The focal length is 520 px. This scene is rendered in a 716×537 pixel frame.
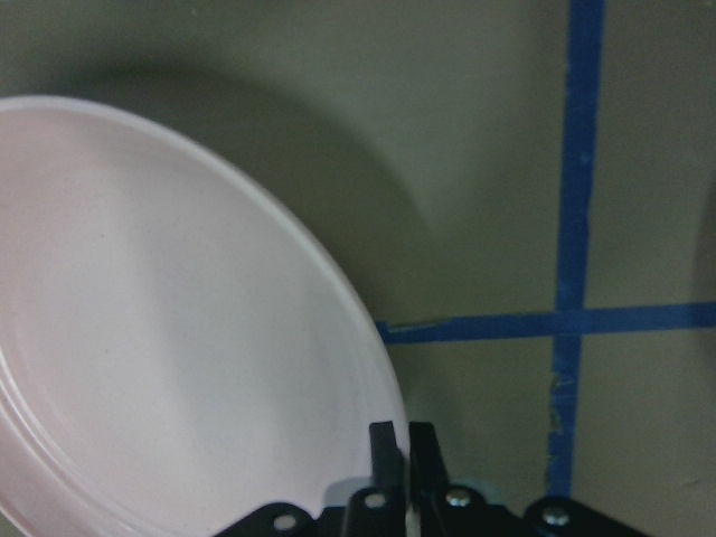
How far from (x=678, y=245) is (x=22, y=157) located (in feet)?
0.76

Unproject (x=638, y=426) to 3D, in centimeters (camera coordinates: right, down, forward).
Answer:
(11.6, 6.7, 21.8)

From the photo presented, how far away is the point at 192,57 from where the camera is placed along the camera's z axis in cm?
19.1

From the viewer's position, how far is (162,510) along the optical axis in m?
0.22

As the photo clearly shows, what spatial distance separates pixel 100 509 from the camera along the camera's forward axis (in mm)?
226

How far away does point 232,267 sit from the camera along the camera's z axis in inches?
7.24

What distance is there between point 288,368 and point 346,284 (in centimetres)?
5.6

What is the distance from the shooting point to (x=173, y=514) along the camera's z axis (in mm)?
222

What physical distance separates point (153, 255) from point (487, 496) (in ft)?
0.59

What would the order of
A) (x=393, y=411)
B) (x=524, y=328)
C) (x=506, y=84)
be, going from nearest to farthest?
(x=393, y=411) → (x=506, y=84) → (x=524, y=328)

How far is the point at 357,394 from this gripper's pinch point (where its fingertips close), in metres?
0.03

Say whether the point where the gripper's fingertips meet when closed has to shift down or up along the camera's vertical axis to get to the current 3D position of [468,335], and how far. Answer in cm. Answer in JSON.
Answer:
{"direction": "up", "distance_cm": 3.1}

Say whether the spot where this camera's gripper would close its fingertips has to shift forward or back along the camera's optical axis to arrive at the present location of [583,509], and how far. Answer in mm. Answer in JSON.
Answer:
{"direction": "back", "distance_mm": 53}

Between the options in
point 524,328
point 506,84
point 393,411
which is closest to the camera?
point 393,411

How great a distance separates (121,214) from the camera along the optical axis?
182mm

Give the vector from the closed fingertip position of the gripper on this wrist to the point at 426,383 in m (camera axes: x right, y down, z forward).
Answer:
(0.016, -0.009, 0.062)

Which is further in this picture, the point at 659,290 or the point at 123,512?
the point at 123,512

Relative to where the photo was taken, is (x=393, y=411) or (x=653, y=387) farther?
(x=653, y=387)

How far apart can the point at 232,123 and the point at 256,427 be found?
0.12 m

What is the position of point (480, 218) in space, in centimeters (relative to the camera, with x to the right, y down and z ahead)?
(4.5, -1.9, 19.7)

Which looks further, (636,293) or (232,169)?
(636,293)

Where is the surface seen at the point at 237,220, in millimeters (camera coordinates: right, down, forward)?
(-41, -15, 172)

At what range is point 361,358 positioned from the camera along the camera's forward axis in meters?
0.17

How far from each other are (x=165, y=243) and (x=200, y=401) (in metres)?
0.07

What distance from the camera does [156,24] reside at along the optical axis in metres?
0.19

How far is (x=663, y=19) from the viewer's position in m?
0.17

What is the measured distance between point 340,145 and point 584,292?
0.361 feet
